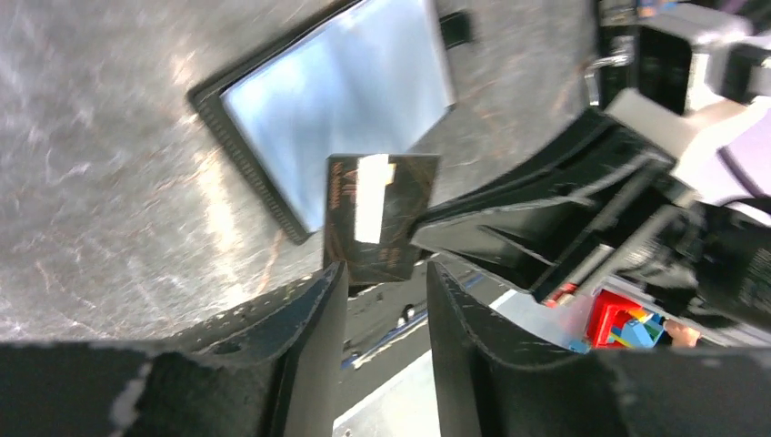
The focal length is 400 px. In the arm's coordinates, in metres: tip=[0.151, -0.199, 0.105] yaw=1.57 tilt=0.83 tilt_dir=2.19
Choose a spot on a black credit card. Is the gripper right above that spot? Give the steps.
Black credit card: at (378, 184)
Where the gripper would land: (268, 197)
Offset right in the picture: about 0.032 m
Offset up in the picture: about 0.015 m
Picture right, in the arm's axes = (cos(yaw), sin(yaw)) = (cos(1.57), sin(1.57)) = (0.001, 1.000)
Picture up, in the arm's axes = (-sin(yaw), cos(yaw)) = (-1.000, 0.001)
Move = offset right * picture right + offset up * picture up = 0.032 * (0.001, 1.000) + 0.015 * (-1.000, 0.001) = (-0.015, 0.032) m
Goal = tip + move = (0.151, -0.199) + (-0.015, 0.032) = (0.136, -0.167) m
Distance to move = sqrt((-0.015)^2 + 0.032^2) = 0.035 m
Lined up (within 0.02 m)? 0.035 >= 0.02, so no
